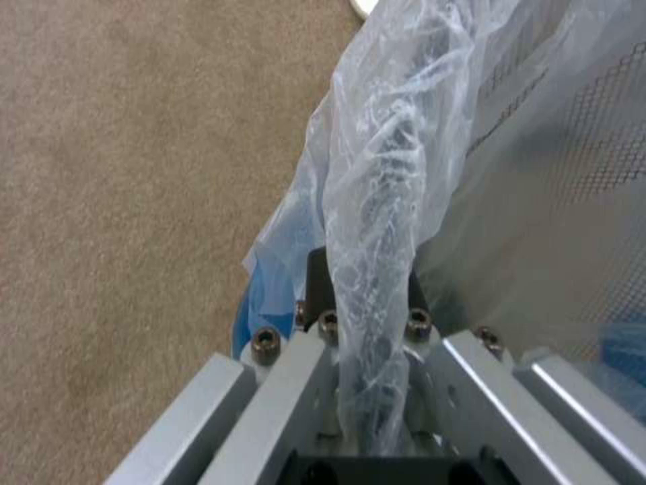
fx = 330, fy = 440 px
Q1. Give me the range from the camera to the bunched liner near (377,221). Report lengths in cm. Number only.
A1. 10.1

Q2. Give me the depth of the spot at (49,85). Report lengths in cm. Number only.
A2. 41.7

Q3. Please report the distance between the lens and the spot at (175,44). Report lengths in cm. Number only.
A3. 46.8

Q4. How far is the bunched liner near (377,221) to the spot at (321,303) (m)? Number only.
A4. 0.031

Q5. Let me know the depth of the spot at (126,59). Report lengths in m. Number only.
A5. 0.447

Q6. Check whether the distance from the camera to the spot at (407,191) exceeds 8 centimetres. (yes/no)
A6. yes

